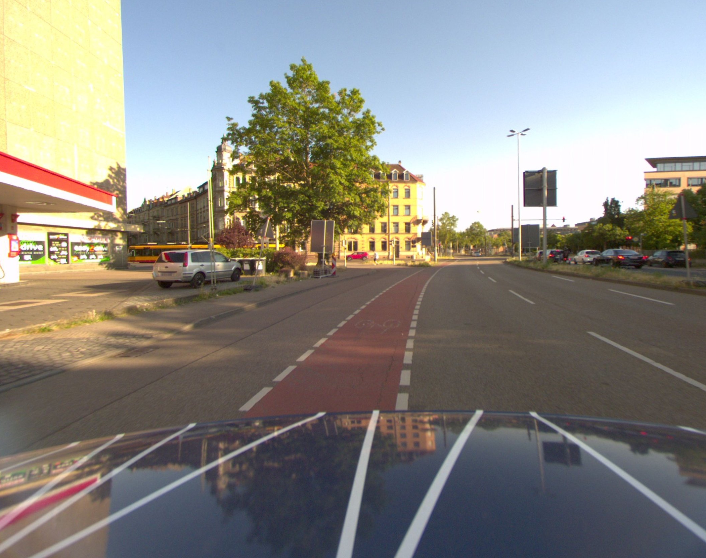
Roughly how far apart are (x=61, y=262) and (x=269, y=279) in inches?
801

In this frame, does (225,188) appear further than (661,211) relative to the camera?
Yes

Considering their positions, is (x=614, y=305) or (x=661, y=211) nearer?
(x=614, y=305)

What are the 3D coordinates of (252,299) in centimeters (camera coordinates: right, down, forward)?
(-354, 70, 1129)

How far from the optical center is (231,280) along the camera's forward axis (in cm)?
1479

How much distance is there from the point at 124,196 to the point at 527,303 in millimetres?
35314

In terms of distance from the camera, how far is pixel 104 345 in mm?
6303

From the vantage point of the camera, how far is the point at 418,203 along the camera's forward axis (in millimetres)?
58796

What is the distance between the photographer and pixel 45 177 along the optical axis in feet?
38.8

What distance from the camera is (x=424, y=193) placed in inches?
2359

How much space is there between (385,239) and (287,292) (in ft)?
157

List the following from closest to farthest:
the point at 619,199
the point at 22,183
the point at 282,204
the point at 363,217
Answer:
the point at 22,183 < the point at 282,204 < the point at 363,217 < the point at 619,199

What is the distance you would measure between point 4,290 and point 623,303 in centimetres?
2328

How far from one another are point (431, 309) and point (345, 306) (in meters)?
2.74

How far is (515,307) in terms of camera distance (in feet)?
27.2

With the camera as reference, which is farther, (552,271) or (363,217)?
(363,217)

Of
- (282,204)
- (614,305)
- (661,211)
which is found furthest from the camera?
(661,211)

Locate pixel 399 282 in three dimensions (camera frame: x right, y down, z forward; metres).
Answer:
(2.56, 0.16, 16.44)

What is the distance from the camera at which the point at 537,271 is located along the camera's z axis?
1968cm

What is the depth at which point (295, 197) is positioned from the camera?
23108 mm

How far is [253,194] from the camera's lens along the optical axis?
23.8m

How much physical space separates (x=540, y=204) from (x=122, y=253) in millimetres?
36740

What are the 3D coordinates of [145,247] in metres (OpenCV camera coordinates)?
(-34.42, -5.47, 53.98)
